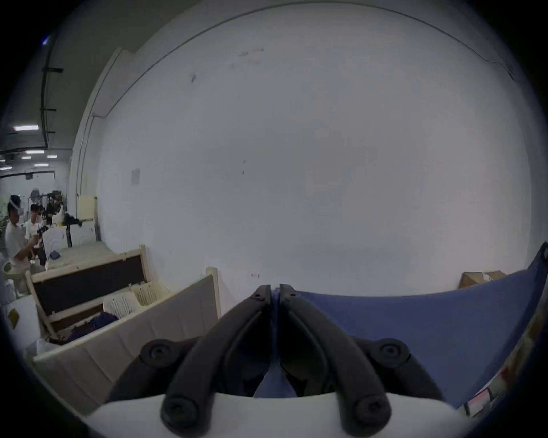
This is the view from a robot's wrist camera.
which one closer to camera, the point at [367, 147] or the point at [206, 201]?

point at [367, 147]

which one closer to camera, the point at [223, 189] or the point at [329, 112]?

point at [329, 112]

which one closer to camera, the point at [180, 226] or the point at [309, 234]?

point at [309, 234]

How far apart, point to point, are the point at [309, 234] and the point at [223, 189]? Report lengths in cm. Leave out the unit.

51.7

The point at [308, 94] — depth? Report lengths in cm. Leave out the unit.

65.4

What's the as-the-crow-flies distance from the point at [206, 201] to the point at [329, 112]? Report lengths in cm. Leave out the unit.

82.6

